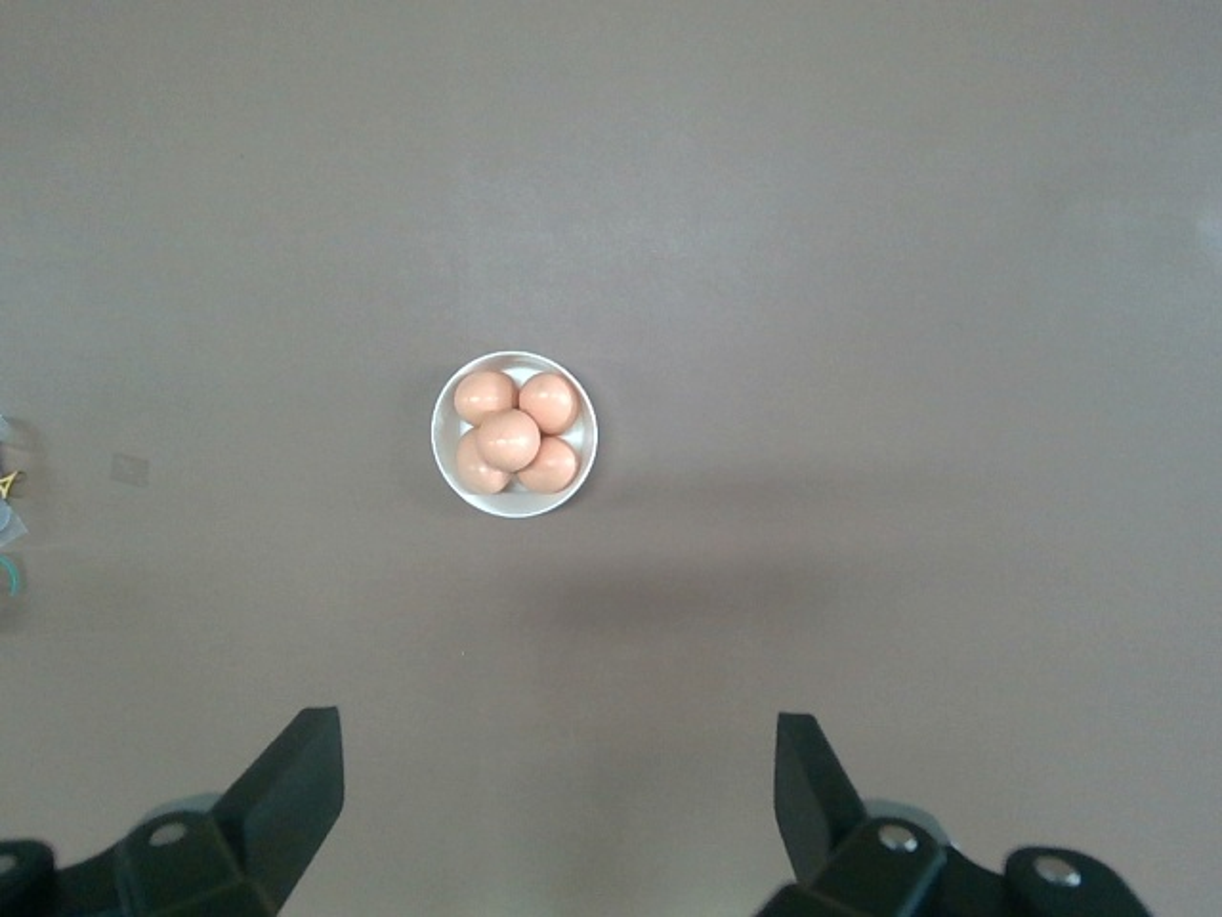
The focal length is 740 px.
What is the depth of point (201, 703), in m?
0.611
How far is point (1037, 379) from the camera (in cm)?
55.3
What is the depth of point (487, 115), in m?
0.537
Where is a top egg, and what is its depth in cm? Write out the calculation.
Pixel: (485, 392)
Opposite edges: (457, 408), (512, 380)
Span in the image = √((512 - 457)² + (408 - 380)²) = 62 px
Actual span ≈ 4.3 cm
Distance = focal length × actual span / span in the image = 740 × 4.3 / 62 = 51.3 cm
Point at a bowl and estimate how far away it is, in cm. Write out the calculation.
Pixel: (516, 501)
Opposite edges: (514, 352), (514, 518)
Span in the image = 518 - 352 = 166 px
Actual span ≈ 12.1 cm
Distance = focal length × actual span / span in the image = 740 × 12.1 / 166 = 53.9 cm
